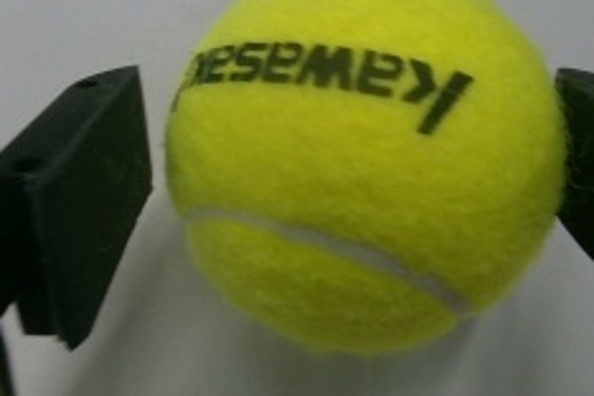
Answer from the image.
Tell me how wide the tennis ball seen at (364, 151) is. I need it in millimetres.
52 millimetres
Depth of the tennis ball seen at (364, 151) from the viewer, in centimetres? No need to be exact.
7 centimetres
